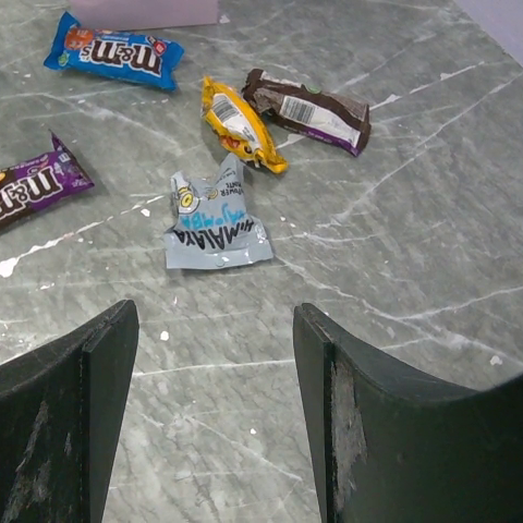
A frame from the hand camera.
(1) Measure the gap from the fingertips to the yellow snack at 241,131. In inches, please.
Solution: 10.1
